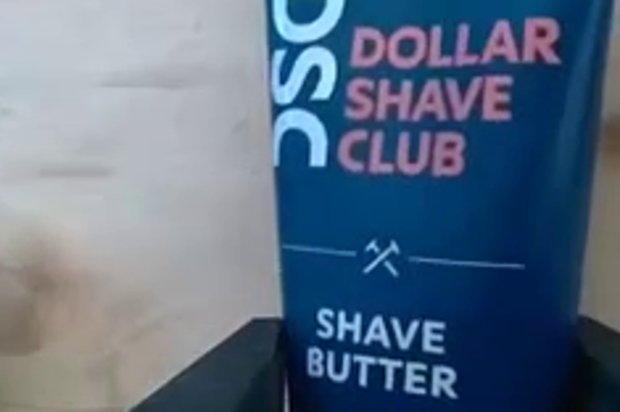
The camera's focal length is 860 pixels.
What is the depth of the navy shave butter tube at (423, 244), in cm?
9.6
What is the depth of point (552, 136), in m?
0.087
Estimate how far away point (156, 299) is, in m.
0.130
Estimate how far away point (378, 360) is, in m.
0.096
